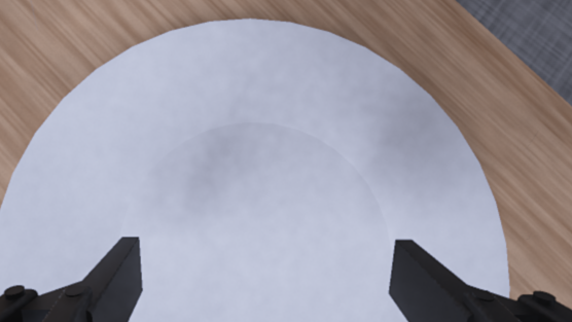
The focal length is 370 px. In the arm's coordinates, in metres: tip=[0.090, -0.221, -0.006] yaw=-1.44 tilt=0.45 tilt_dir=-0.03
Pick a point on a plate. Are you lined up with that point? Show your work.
Plate: pixel (254, 227)
Spot straight below the gripper: (253, 261)
Gap right in the picture: about 0.001 m
Gap up in the picture: about 0.016 m
Picture right, in the arm's axes = (cos(yaw), sin(yaw)) = (cos(-1.44), sin(-1.44)) = (0.130, -0.991)
Picture up, in the arm's axes = (-sin(yaw), cos(yaw)) = (0.991, 0.130)
Move = gap right * picture right + gap up * picture up = 0.001 * (0.130, -0.991) + 0.016 * (0.991, 0.130) = (0.016, 0.001) m
Goal = tip + move = (0.090, -0.221) + (0.016, 0.001) = (0.106, -0.220) m
Distance to move = sqrt(0.016^2 + 0.001^2) = 0.016 m
Lined up (within 0.02 m)? 0.016 < 0.02, so yes
